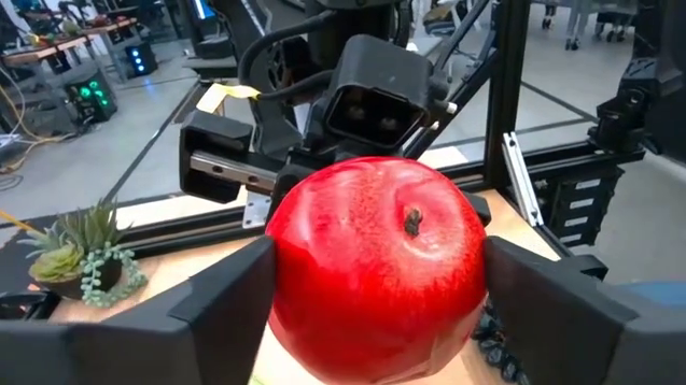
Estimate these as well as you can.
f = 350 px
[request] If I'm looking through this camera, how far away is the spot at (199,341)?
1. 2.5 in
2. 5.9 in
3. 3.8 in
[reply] 1. 2.5 in
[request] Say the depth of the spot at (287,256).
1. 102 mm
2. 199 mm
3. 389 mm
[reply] 1. 102 mm
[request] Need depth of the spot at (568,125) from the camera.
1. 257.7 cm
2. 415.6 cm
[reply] 1. 257.7 cm
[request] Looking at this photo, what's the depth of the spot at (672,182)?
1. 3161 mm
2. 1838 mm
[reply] 2. 1838 mm
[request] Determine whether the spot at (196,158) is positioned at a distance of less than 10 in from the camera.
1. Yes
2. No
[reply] 1. Yes
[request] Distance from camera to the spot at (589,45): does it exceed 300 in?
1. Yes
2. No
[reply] 2. No
